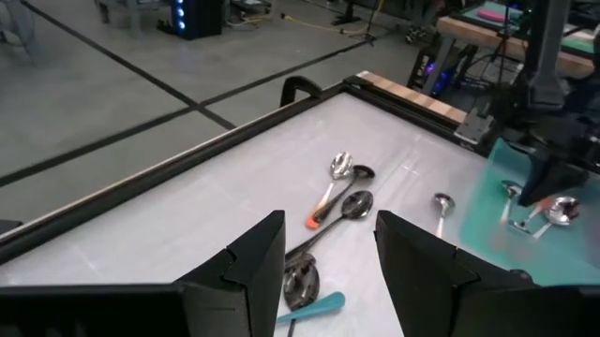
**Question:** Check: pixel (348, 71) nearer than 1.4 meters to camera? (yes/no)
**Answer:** No

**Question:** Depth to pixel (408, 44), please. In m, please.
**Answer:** 4.02 meters

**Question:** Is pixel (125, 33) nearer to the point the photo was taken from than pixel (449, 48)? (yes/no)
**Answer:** No

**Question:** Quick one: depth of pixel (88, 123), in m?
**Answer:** 1.87 meters

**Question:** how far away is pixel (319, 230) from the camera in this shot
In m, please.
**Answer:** 0.41 meters

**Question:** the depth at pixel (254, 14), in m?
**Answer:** 3.95 meters

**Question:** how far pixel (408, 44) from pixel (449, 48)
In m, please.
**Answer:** 2.50 meters

